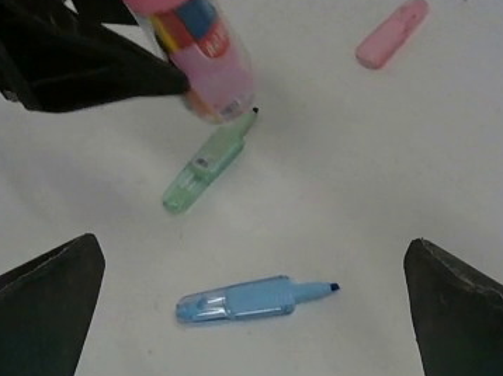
Query: In this image, is the glue stick at pixel <177, 6> less than 8.5 inches from the tips of the fingers?
Result: Yes
Query: Looking at this frame, how far are the fingertips from the pink eraser at pixel <391, 31> (inches)?
Result: I'd put it at 15.0 inches.
Query: How far must the jaws travel forward to reach the level of the blue pen at pixel <247, 299> (inches)?
Result: 4.0 inches.
Query: Along the gripper's pointing direction, would the green pen at pixel <207, 164> lie beyond a 5.1 inches advance?
Result: Yes
Query: Should the hand be moved left or right to match up with the blue pen at pixel <247, 299>?
Result: left
Query: Should you shift left or right to be lined up with the green pen at pixel <207, 164>?
Result: Left, as far as I can tell.
